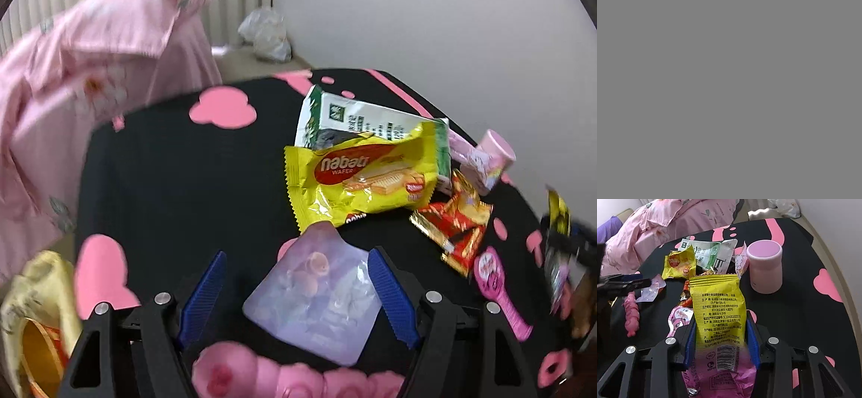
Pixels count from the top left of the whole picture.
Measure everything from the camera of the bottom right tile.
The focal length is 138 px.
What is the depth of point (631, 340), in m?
0.205
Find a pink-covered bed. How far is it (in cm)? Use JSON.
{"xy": [687, 207], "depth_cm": 51.4}
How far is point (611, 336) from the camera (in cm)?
22.7
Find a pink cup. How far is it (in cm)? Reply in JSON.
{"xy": [765, 267], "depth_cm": 17.0}
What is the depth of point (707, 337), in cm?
9.7
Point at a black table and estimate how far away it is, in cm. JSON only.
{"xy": [798, 309], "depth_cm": 16.4}
